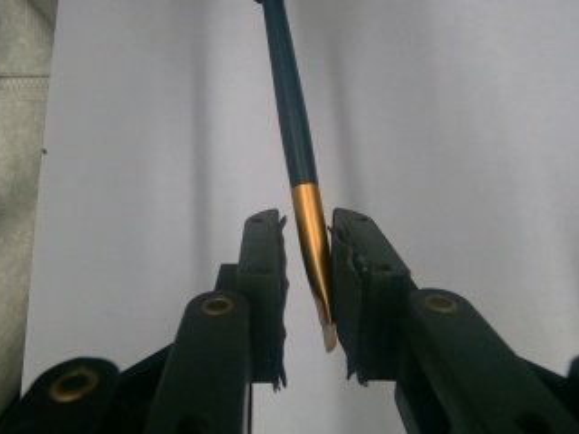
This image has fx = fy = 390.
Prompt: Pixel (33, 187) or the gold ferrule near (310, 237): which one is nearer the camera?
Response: The gold ferrule near (310, 237).

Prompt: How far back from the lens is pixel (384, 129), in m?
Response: 0.209 m.

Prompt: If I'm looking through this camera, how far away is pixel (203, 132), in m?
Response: 0.208 m.

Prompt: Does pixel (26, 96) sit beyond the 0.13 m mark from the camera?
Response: Yep.

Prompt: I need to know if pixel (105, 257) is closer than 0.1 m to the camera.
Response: Nope.

